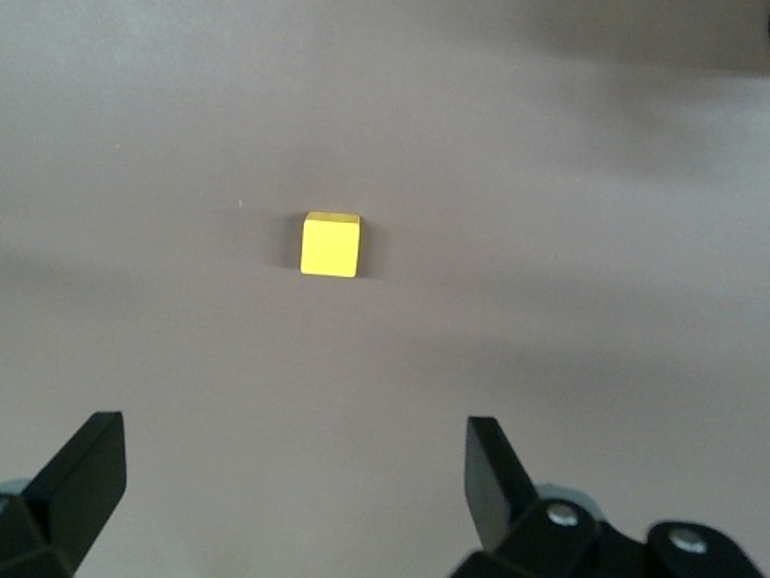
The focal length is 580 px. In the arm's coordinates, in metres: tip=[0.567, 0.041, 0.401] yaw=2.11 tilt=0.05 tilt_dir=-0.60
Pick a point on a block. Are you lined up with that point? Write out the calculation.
Block: pixel (331, 244)
Spot straight below the gripper: (342, 231)
Gap right in the image ~ -0.009 m
Gap up in the image ~ -0.012 m
Image right, in the arm's axes = (cos(yaw), sin(yaw)) = (cos(2.11), sin(2.11)) = (-0.513, 0.858)
Image up, in the arm's axes = (-sin(yaw), cos(yaw)) = (-0.858, -0.513)
Move = gap right * image right + gap up * image up = -0.009 * (-0.513, 0.858) + (-0.012) * (-0.858, -0.513) = (0.015, -0.002) m
New position = tip + move = (0.567, 0.041) + (0.015, -0.002) = (0.582, 0.039) m
Distance to move = sqrt(0.015**2 + (-0.002)**2) = 0.015 m
Lined up (within 0.02 m)? 0.015 < 0.02, so yes
